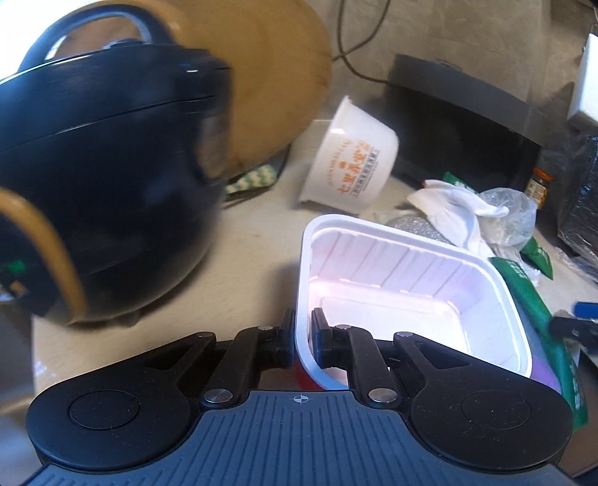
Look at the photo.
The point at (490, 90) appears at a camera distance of 11.3 inches.
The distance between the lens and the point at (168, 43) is 3.9 inches.
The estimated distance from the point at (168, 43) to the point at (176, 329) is 7.3 inches.
